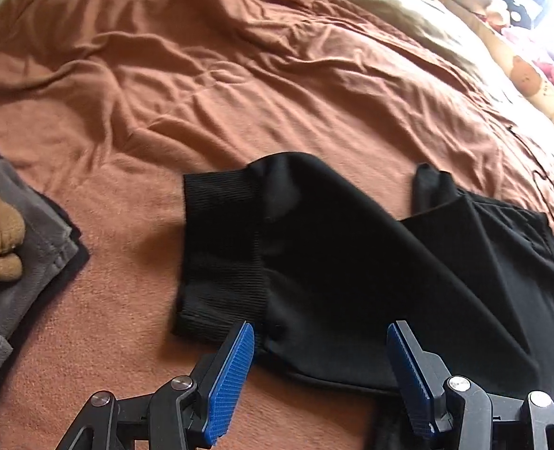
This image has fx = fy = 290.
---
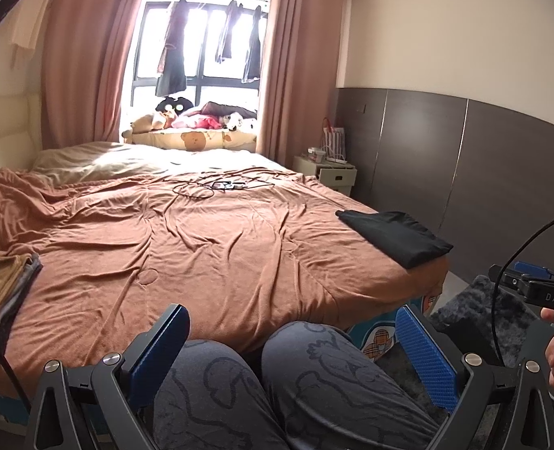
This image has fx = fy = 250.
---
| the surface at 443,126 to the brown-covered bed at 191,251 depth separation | 0.678 m |
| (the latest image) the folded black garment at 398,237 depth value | 0.689 m |
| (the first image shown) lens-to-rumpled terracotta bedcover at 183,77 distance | 0.277 m |
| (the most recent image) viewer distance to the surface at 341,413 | 0.226 m |
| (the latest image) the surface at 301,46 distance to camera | 1.684 m |
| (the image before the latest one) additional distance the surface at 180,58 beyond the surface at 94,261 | 0.128 m |
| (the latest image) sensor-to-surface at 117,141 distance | 1.452 m |
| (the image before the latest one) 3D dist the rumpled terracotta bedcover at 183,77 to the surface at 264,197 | 0.203 m |
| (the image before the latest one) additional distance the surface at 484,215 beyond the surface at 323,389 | 0.126 m |
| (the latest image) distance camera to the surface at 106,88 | 1.238 m |
